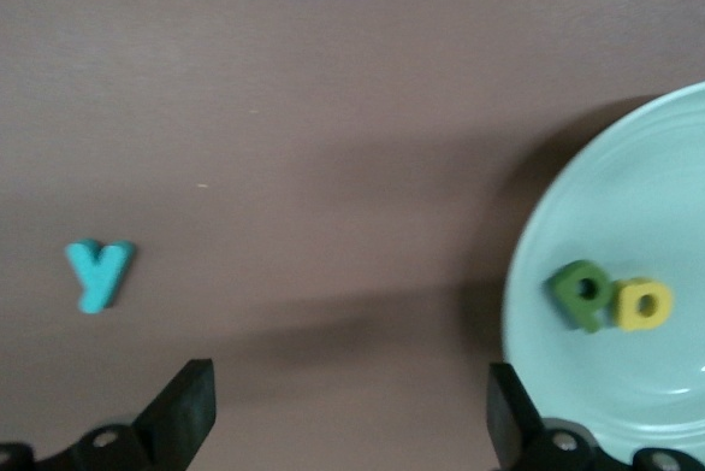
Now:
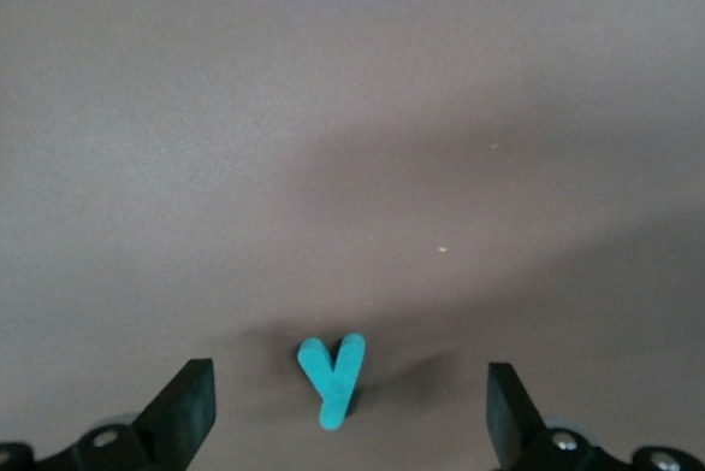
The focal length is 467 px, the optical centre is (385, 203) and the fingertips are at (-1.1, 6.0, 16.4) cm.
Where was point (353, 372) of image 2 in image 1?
[116, 270]
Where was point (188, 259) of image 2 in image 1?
out of view
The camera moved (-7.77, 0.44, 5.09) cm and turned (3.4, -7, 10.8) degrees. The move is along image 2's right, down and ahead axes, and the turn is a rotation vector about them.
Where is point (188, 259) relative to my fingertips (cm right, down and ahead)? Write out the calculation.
Same point in image 1: out of view, so can't triangulate
Depth by eye ≈ 16.7 cm
Right of the camera = (x − centre x) × depth ÷ focal length = (188 − 385) × 16.7 ÷ 467 = -7.0 cm
Down from the camera = (y − centre y) × depth ÷ focal length = (259 − 203) × 16.7 ÷ 467 = 2.0 cm
From the fingertips = (right, down, depth) − fingertips = (-7.0, 2.0, 16.7) − (-1.1, 6.0, 16.4) = (-5.9, -4.0, 0.3) cm
If I closed now, would that point be between the fingertips? no
